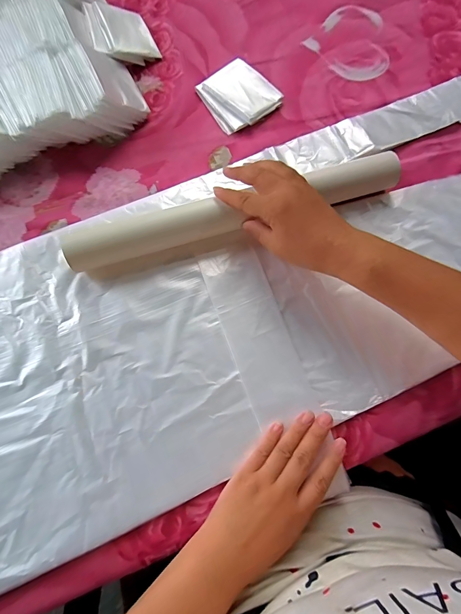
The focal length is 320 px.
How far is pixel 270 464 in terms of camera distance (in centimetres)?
27.5

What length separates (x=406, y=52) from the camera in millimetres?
421

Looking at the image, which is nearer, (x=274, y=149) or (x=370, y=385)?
(x=370, y=385)

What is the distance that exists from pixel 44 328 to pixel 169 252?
5.86 inches

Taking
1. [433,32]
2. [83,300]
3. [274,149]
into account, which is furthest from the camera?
[433,32]

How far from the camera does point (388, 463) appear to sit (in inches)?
14.48

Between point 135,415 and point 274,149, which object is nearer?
point 135,415

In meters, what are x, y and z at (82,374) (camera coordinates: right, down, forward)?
(-0.147, 0.067, 0.315)

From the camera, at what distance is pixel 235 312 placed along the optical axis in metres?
0.332

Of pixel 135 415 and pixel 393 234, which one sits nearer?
pixel 135 415

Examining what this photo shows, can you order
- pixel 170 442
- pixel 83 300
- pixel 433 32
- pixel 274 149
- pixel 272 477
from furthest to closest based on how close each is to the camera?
pixel 433 32, pixel 274 149, pixel 83 300, pixel 170 442, pixel 272 477

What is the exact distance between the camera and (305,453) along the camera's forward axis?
0.892 ft

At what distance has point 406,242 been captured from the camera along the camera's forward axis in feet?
1.166

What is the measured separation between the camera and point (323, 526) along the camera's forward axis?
296 millimetres

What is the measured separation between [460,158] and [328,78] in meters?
0.193

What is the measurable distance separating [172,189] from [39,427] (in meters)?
0.282

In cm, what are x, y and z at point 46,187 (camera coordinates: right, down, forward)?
(-21.3, -13.8, 36.6)

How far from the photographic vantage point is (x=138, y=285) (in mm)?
338

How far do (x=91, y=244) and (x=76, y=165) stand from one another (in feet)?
0.426

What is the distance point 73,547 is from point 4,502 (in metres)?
0.077

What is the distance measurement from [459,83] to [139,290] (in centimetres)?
47.2

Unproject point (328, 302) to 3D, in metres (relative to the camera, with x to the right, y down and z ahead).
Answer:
(0.105, -0.004, 0.339)

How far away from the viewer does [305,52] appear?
42.3 cm
